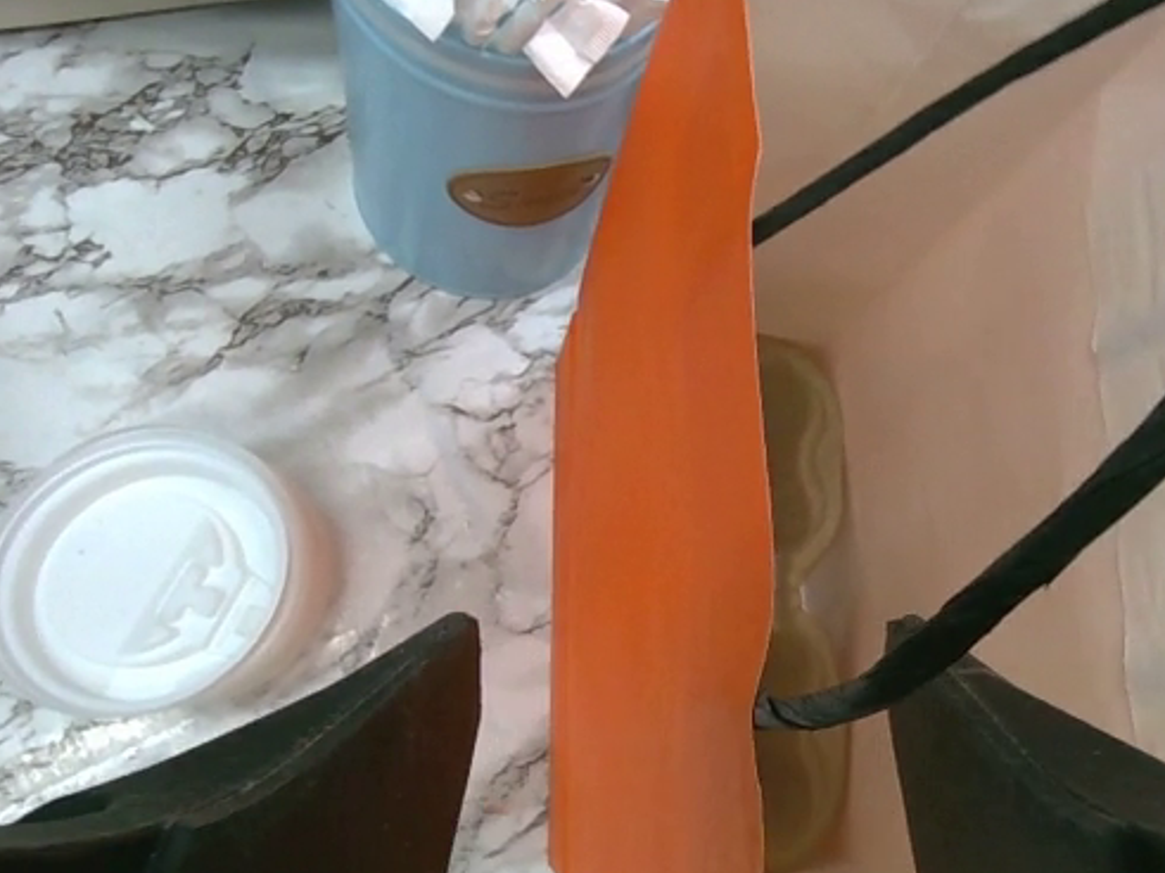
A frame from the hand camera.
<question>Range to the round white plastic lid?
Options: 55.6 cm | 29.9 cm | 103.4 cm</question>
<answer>29.9 cm</answer>
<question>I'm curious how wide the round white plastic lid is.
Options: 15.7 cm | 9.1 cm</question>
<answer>9.1 cm</answer>
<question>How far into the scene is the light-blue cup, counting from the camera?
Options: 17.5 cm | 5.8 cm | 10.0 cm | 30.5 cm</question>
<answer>30.5 cm</answer>
